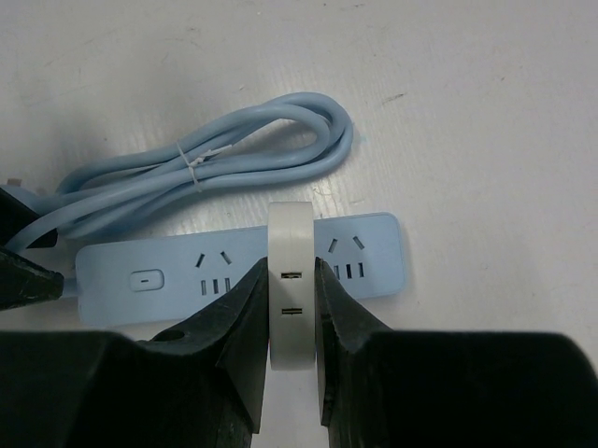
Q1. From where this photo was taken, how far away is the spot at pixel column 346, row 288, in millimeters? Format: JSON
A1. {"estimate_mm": 193}

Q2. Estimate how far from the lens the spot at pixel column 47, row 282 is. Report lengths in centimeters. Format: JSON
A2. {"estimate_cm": 16.9}

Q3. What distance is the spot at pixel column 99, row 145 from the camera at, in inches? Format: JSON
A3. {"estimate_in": 8.8}

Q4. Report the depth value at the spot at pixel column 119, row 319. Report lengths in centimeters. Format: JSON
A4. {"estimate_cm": 19.2}

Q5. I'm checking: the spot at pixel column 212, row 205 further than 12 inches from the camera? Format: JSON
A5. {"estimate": false}

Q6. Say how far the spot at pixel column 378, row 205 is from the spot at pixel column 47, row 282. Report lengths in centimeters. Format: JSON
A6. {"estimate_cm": 17.7}

